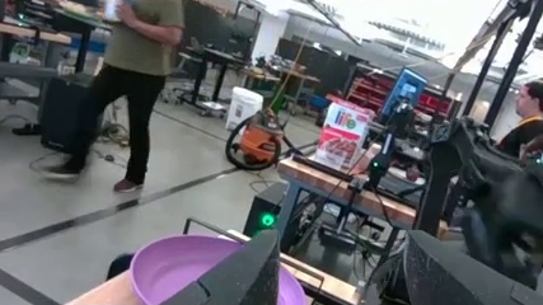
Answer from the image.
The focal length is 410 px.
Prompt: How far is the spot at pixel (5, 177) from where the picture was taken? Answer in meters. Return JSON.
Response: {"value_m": 2.946}

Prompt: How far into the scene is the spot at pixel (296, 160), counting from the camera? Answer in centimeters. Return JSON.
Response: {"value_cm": 204.4}

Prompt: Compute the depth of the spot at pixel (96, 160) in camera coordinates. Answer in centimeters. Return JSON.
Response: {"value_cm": 371.8}

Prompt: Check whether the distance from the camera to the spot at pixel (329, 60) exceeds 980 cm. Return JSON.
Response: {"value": false}

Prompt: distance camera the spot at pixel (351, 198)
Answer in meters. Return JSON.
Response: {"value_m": 1.805}

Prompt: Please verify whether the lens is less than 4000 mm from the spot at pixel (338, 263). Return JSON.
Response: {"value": true}

